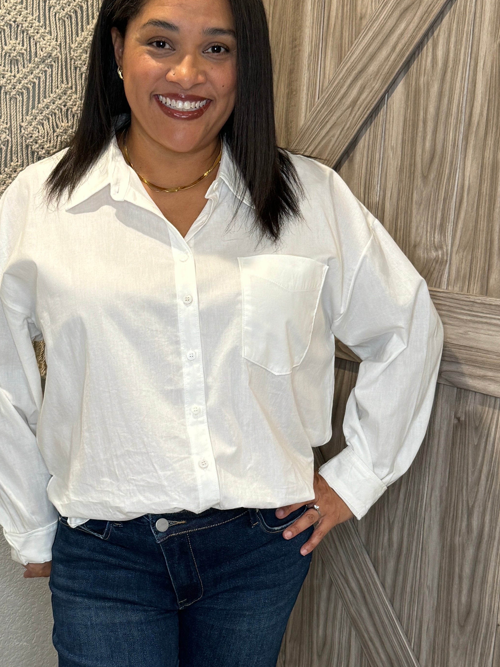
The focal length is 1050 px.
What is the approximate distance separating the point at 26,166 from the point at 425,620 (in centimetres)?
105

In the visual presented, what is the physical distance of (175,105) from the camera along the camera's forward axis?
1.53 m

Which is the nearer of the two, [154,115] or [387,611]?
[154,115]

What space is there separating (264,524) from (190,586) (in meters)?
0.14

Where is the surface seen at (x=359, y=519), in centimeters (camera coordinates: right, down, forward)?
(19, 33, 187)

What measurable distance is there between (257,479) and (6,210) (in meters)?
0.55

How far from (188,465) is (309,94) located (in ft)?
2.56

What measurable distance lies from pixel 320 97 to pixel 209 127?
0.40m

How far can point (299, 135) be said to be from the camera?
195cm

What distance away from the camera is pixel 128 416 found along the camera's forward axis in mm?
1475

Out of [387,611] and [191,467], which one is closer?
[191,467]

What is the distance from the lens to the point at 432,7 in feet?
5.53

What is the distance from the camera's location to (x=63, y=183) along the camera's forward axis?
1.56m

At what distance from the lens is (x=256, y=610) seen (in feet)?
5.17

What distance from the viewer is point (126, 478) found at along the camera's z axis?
1480 millimetres

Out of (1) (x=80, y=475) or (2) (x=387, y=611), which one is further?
(2) (x=387, y=611)

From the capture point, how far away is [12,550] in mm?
1708

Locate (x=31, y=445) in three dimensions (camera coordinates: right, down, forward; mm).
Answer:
(-342, 174, 1624)

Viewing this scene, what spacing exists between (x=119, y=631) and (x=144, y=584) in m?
0.08

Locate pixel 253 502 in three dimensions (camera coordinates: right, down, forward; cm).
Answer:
(0, 24, 151)

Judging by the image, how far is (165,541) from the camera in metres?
1.50
